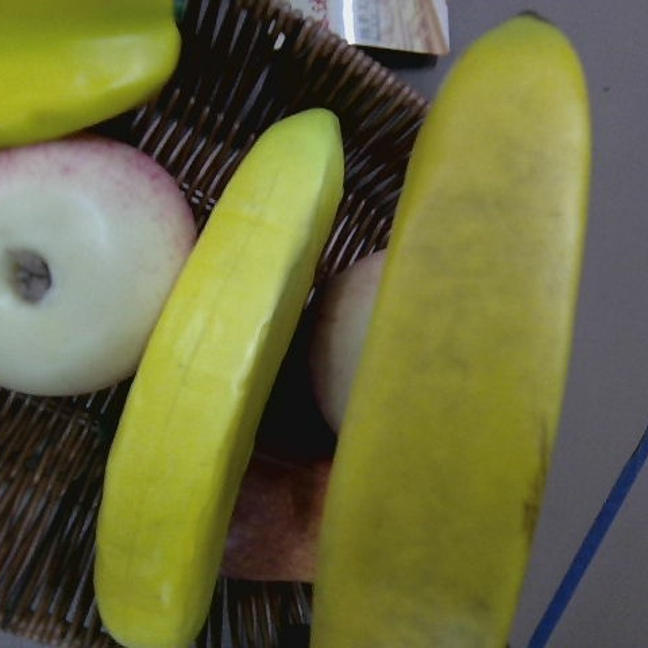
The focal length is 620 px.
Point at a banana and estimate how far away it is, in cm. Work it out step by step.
Pixel: (454, 412)
Edge pixels: (372, 319), (567, 363)
Span in the image = √((567 - 372)² + (363 - 319)²) = 200 px
Physical span ≈ 3.5 cm
Depth = focal length × physical span / span in the image = 620 × 3.5 / 200 = 10.8 cm
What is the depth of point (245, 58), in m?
0.211
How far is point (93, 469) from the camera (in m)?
0.252
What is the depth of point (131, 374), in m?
0.186
